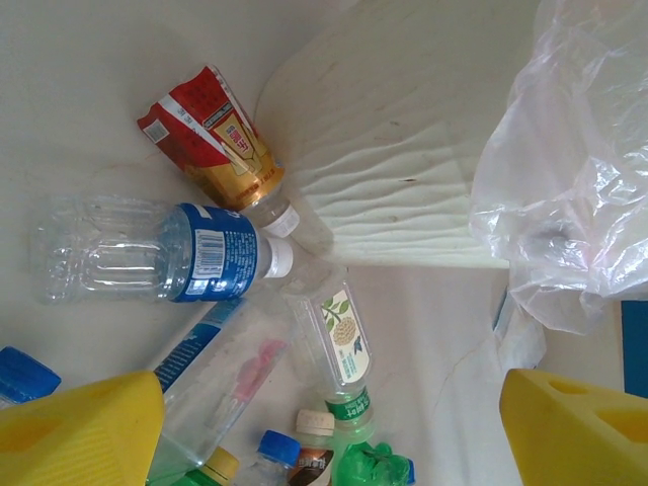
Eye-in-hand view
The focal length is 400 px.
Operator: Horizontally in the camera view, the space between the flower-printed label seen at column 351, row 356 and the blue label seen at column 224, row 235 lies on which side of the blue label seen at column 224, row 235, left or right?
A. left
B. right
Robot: B
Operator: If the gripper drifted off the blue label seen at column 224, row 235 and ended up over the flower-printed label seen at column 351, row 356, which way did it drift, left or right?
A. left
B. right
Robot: B
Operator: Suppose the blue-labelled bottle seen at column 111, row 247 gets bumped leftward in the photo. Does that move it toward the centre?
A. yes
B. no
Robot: B
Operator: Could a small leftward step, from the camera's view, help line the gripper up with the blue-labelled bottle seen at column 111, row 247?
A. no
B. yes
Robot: B
